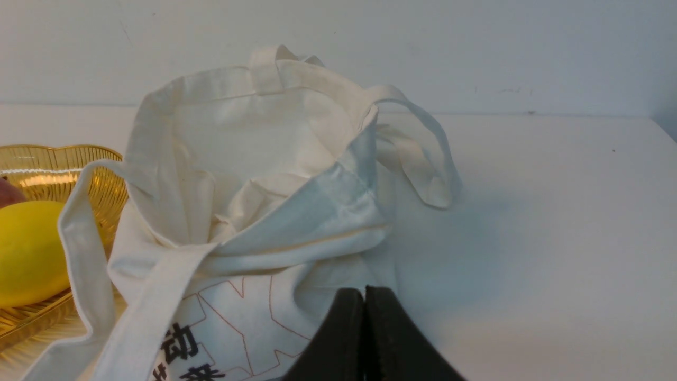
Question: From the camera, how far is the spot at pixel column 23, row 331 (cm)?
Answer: Estimated at 28.4 cm.

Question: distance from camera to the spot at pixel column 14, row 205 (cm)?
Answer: The depth is 30.6 cm.

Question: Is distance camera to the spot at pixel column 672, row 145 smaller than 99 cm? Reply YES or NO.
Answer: YES

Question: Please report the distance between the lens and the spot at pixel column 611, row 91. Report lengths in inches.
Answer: About 20.1 in.

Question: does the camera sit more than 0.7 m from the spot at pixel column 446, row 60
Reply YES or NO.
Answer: NO

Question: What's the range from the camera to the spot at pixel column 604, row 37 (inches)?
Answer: Maybe 18.6 in.

